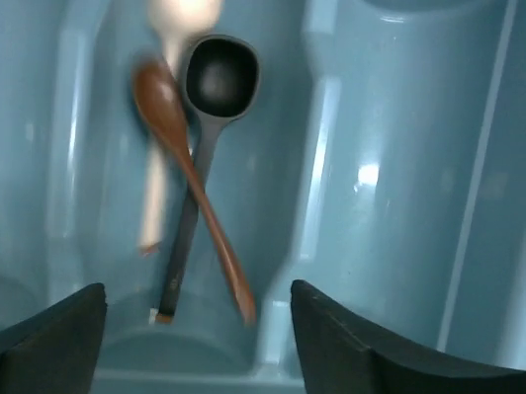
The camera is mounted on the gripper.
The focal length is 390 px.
Question: Measuring distance in pixels from the image's bottom edge, which of the white spoon located at (177, 20) or the brown spoon located at (155, 91) is farther?
a) the white spoon
b) the brown spoon
Answer: a)

Question: Pulling a blind down over this picture from the top, which disappears first: the brown spoon located at (155, 91) or the white spoon located at (177, 20)?
a) the white spoon
b) the brown spoon
Answer: a)

